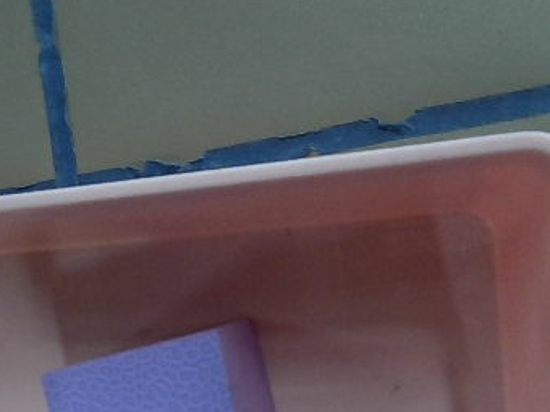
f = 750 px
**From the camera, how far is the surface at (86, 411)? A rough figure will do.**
0.23 m or so.

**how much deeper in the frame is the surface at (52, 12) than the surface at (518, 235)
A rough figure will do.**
0.06 m behind.

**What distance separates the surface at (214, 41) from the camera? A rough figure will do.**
About 0.29 m.

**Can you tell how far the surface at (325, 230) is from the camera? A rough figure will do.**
Approximately 0.28 m.

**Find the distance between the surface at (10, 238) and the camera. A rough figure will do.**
Somewhere near 0.26 m.

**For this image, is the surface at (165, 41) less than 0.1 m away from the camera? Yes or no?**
no

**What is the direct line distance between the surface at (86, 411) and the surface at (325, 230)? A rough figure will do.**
approx 0.11 m

